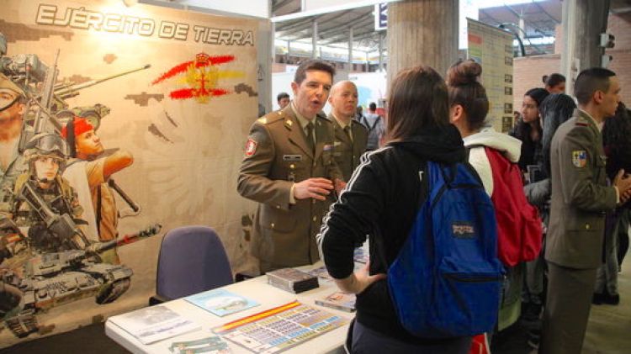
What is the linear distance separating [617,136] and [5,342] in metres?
3.87

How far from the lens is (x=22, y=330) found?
2.89 meters

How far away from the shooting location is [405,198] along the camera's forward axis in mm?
1229

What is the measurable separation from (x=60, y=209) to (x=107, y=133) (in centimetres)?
54

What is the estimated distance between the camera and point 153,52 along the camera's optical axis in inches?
132

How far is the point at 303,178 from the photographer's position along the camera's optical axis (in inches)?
96.6

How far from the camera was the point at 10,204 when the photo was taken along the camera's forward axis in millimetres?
2791

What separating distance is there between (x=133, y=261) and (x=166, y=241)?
1135mm

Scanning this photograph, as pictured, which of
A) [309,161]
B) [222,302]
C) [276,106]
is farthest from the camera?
[276,106]

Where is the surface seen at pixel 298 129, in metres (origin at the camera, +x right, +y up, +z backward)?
(-0.08, 0.23, -2.46)

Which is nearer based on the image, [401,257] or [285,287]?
[401,257]

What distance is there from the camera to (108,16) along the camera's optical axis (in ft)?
10.1

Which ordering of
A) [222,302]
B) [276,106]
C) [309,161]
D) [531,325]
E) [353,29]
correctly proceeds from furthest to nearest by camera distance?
[353,29], [276,106], [531,325], [309,161], [222,302]

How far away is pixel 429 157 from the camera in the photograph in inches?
49.3

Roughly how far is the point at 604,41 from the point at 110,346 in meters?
7.02

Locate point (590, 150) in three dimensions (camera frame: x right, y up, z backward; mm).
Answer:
(1292, 127, -2365)

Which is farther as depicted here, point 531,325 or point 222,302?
point 531,325

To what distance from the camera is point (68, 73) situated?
2.96 m

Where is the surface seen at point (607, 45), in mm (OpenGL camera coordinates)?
(4010, 1805, -6914)

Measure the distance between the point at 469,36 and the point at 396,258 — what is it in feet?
9.51

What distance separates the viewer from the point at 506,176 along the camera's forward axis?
195 cm

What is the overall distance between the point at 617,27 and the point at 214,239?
1233 centimetres

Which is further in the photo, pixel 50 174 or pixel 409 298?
pixel 50 174
